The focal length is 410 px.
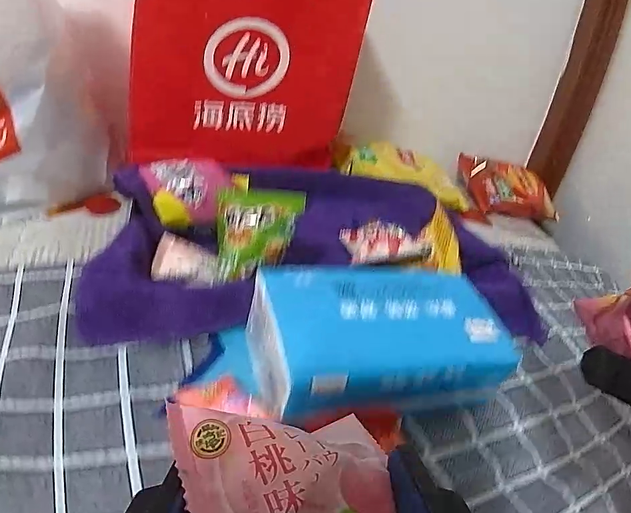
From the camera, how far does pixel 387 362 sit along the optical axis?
20.0cm

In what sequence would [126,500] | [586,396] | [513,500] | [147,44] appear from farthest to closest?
1. [147,44]
2. [586,396]
3. [513,500]
4. [126,500]

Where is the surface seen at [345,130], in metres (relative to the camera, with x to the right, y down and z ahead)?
(0.044, -0.185, 0.576)

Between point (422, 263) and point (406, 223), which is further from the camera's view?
point (406, 223)

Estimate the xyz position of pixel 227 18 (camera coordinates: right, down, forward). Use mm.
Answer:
(-79, -236, 343)

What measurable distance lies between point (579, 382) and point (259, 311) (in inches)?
11.47

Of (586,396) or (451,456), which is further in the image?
(586,396)

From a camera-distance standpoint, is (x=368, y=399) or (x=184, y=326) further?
(x=184, y=326)

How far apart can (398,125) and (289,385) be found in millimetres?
513

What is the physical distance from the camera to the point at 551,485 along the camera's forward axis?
0.680 ft

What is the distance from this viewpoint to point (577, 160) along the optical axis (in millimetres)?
648

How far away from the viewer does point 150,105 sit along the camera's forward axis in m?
0.373

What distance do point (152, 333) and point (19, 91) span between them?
0.258m

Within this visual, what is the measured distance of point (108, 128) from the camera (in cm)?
39.3

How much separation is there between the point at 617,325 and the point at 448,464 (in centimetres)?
13.2

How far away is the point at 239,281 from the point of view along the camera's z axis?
10.11 inches

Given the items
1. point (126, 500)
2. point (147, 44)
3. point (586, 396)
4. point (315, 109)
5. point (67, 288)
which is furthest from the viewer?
point (315, 109)

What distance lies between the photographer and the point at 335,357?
195 mm

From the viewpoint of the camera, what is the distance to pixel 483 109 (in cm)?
62.5

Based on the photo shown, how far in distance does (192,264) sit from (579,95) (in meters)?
0.725

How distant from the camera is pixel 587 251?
0.629 metres

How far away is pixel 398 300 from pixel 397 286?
0.013 m

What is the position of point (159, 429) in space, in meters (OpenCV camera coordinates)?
(-0.085, 0.091, 0.196)
